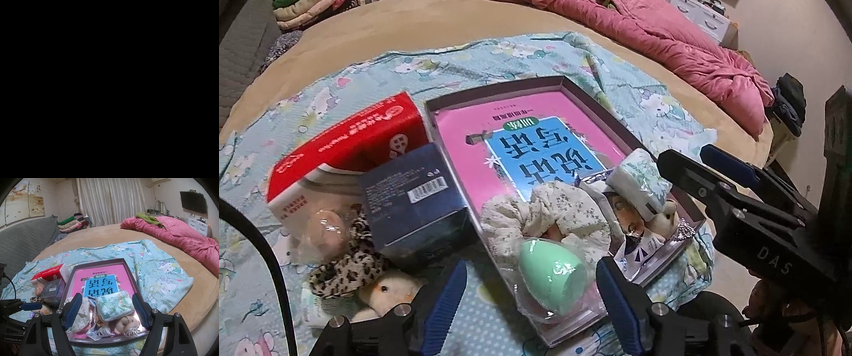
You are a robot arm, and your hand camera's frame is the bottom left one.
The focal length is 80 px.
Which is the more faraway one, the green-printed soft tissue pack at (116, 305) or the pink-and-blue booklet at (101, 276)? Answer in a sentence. That's the pink-and-blue booklet.
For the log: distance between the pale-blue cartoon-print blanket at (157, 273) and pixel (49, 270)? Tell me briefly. About 42.8 centimeters, straight-line.
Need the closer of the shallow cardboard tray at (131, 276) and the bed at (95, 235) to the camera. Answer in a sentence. The shallow cardboard tray is the nearer one.
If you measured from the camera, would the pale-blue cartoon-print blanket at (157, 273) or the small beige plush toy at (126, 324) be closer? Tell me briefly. The small beige plush toy.
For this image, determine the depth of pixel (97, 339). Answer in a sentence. The depth is 14.1 centimeters.
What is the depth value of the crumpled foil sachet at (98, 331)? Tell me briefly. 14.4 centimeters from the camera.
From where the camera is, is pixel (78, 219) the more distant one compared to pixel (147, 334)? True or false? True.
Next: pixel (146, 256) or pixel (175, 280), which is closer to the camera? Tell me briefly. pixel (175, 280)
